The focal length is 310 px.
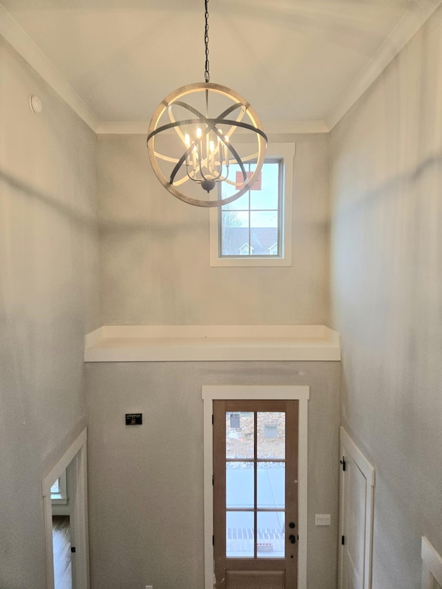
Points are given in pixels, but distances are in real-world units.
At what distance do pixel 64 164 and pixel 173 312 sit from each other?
1.55 metres

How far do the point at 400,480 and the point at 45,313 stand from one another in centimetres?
238

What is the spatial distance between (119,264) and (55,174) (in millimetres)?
1040

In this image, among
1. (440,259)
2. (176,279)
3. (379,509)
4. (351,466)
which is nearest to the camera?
(440,259)

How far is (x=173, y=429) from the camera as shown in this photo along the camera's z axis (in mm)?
2760

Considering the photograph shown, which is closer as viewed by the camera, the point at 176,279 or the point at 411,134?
the point at 411,134

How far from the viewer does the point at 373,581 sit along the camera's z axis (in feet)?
6.83

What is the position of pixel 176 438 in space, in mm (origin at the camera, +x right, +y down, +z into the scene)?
(-394, 1270, 2766)

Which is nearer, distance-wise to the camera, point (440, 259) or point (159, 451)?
point (440, 259)

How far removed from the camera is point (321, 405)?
275 cm

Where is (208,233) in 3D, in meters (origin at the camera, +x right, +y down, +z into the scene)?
(-0.12, -0.59, 3.06)

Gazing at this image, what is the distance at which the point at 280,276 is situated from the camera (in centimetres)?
311

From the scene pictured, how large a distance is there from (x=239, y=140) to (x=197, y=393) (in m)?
2.39

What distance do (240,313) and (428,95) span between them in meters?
2.14

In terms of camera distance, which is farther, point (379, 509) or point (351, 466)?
point (351, 466)

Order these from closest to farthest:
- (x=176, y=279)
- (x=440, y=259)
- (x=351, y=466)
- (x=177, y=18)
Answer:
(x=440, y=259), (x=177, y=18), (x=351, y=466), (x=176, y=279)

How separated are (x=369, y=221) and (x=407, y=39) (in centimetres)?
100

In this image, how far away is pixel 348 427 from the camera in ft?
8.40

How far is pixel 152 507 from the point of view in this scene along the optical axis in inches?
109

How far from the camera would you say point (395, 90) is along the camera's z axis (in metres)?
1.82

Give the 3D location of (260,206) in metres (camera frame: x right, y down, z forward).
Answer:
(0.40, -0.90, 3.17)

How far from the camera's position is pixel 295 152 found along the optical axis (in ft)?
9.87

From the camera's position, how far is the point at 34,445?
192 centimetres
